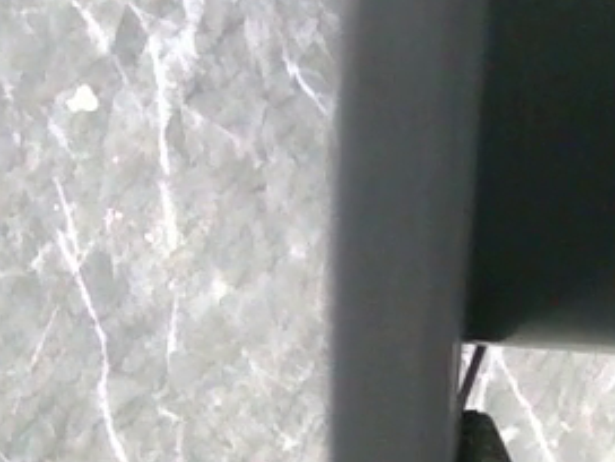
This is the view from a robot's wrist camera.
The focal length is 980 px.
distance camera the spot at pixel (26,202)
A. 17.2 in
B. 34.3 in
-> A
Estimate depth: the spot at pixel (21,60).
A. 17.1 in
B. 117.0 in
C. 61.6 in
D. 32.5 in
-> A
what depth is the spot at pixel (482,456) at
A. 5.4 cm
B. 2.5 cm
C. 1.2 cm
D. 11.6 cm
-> D
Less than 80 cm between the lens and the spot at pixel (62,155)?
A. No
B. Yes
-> B
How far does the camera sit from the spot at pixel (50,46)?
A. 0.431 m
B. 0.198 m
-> A
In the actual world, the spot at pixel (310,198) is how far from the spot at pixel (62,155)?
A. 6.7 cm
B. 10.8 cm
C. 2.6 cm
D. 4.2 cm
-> B
